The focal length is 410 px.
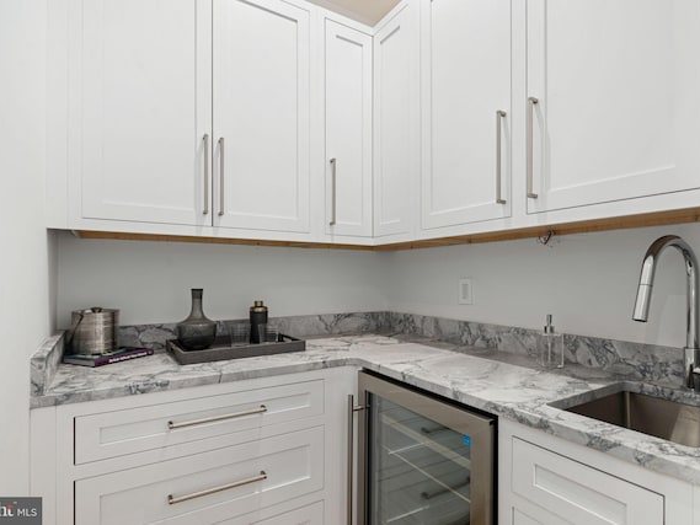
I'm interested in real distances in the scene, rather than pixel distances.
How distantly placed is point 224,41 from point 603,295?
1.62 metres

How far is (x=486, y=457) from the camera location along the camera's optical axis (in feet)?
3.37

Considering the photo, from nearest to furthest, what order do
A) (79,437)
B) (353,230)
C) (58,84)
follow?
(79,437)
(58,84)
(353,230)

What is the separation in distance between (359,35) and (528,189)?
3.78 feet

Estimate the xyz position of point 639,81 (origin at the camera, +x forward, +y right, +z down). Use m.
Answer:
(0.97, 0.68, -0.42)

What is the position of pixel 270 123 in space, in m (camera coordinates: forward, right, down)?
(1.65, -0.32, -0.56)

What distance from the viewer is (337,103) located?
71.2 inches

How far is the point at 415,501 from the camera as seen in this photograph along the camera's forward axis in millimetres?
1384

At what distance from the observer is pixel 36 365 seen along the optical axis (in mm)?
1045

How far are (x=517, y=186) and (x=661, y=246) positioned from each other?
40cm

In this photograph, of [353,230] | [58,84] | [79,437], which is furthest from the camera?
[353,230]

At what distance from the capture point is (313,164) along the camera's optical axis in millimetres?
1757

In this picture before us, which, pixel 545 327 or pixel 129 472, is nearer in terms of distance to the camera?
pixel 129 472

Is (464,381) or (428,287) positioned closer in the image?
(464,381)

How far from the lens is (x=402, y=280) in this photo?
2240 millimetres

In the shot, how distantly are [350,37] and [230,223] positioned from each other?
1002 millimetres

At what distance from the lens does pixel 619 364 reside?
4.28 feet

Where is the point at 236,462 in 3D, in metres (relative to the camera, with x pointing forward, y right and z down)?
(1.30, -0.36, 0.63)

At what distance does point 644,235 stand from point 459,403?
2.53ft

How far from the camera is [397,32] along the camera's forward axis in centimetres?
175

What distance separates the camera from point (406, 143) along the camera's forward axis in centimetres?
169

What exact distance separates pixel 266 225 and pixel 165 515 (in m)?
1.01
